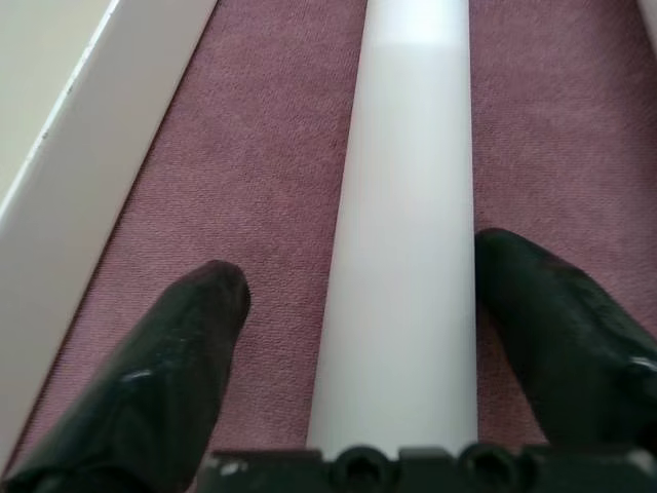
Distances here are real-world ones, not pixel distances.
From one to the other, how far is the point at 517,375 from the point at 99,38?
0.131 metres

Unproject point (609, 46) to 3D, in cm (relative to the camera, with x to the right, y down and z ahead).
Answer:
(8.9, -5.7, 13.2)

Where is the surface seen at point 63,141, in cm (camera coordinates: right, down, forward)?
(-6.9, -2.2, 10.6)

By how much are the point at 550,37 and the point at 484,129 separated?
0.142ft

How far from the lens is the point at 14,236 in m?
0.098

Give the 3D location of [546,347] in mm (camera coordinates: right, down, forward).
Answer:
(36, 20, 67)

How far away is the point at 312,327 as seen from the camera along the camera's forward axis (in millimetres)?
108

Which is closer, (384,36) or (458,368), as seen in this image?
(458,368)

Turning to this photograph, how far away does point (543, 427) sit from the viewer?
0.072 metres

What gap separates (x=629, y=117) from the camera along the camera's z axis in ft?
0.393

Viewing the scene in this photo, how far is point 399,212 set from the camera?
0.095 meters

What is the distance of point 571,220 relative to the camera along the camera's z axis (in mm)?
110

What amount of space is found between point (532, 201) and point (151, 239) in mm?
112

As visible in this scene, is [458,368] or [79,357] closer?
[458,368]

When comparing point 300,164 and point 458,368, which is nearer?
point 458,368

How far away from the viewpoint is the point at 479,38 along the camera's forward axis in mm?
140

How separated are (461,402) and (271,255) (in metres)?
0.063

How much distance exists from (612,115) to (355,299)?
96 millimetres

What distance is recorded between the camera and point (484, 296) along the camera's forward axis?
92 millimetres

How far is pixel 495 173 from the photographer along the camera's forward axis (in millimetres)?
119

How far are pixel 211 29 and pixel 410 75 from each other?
0.310 feet
